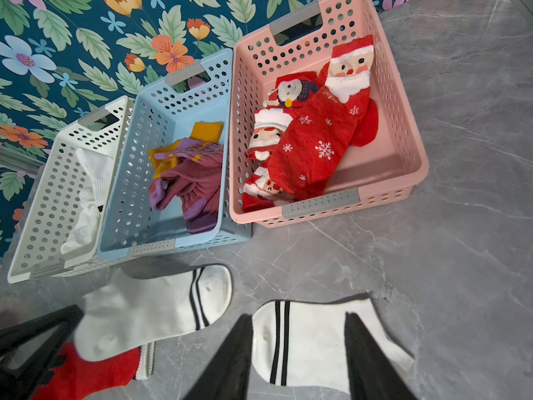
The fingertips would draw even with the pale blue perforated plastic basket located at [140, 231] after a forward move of 25 centimeters.
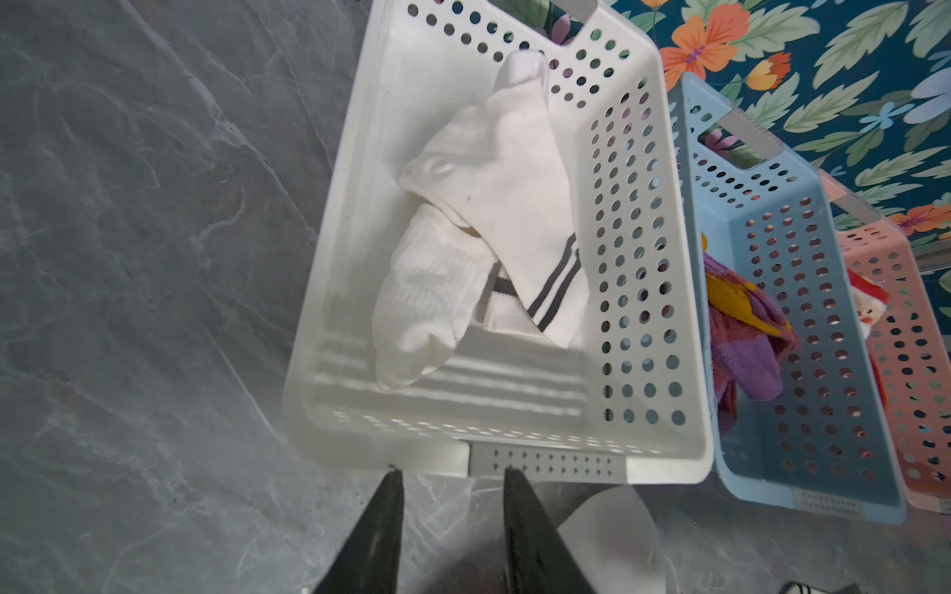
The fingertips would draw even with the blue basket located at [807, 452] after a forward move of 14 centimeters.
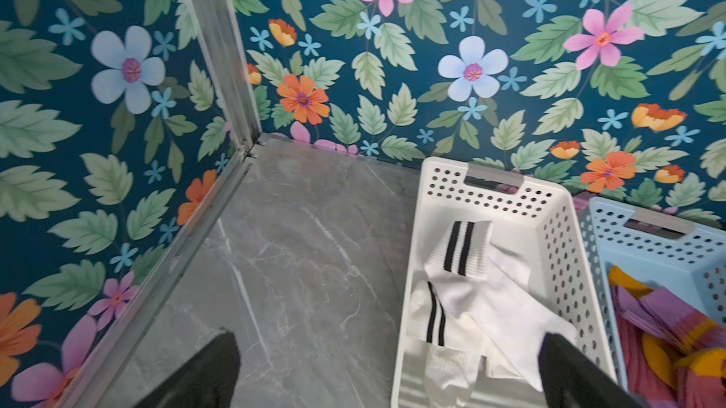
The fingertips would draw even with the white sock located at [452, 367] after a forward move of 14 centimeters.
